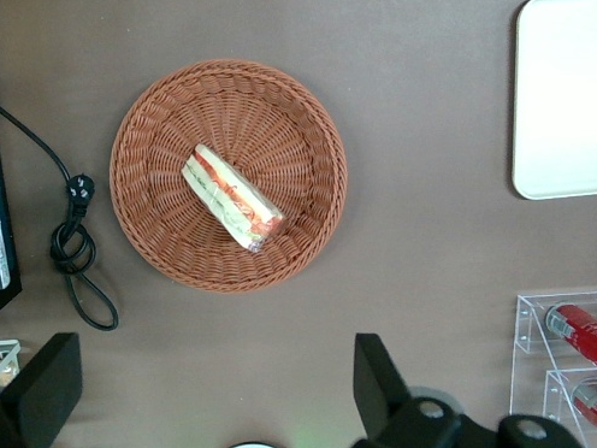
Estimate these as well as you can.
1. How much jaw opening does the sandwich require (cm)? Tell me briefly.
It measures about 5.5cm.
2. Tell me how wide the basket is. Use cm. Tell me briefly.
It measures about 29.2cm.
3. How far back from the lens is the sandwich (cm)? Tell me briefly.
Close to 54.0cm.
